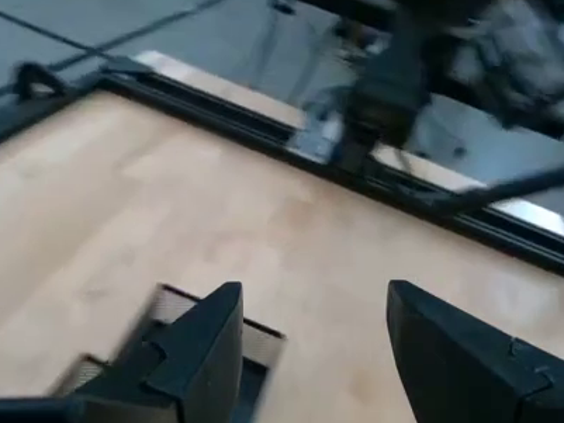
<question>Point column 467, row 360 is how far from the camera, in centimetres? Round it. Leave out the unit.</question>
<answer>7</answer>
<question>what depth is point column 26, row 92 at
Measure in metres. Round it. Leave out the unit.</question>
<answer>0.57</answer>
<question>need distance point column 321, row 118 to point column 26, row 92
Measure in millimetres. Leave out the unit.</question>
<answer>407</answer>
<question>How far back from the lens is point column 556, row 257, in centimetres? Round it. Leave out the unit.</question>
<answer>61</answer>
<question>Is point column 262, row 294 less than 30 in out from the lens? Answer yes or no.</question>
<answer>yes</answer>
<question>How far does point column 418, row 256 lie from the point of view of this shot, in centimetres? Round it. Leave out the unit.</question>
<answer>55</answer>
